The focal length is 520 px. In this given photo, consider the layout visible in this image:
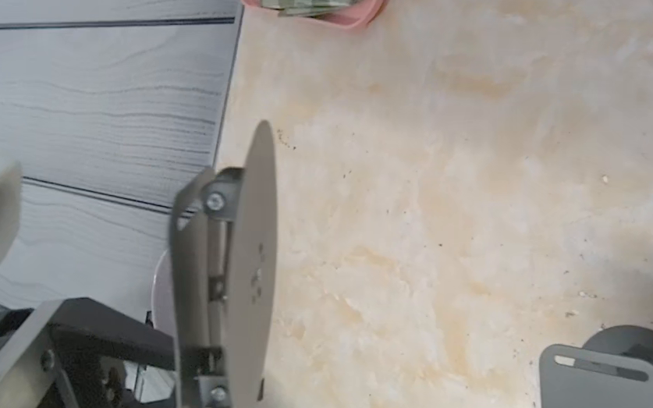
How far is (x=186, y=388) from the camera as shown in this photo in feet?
0.544

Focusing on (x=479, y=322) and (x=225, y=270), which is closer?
(x=225, y=270)

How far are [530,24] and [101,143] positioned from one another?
1.619ft

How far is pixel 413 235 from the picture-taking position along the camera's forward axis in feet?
1.315

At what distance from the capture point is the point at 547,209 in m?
0.321

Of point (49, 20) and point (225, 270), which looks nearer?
point (225, 270)

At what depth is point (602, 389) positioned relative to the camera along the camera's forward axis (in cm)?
23.1

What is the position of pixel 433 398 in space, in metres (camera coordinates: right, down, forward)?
(0.080, 0.135, 0.379)

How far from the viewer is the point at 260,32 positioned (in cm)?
56.9

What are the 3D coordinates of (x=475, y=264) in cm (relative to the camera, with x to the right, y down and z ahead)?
(10.5, 4.1, 35.8)

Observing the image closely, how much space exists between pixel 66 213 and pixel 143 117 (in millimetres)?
137

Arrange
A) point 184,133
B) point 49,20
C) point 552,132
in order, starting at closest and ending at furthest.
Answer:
point 552,132, point 49,20, point 184,133

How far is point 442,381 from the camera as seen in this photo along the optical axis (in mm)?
374

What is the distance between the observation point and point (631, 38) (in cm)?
28.9

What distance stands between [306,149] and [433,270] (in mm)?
180

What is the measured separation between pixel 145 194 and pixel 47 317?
485 mm

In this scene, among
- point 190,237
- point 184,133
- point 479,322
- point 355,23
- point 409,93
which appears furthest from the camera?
point 184,133

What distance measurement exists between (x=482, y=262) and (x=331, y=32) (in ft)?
0.808

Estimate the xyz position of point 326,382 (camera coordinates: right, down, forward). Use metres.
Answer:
(0.001, 0.151, 0.467)

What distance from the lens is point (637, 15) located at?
0.942 feet

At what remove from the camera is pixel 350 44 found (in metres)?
0.463

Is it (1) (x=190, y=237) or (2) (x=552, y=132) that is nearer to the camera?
(1) (x=190, y=237)

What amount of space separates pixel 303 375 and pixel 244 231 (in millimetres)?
349
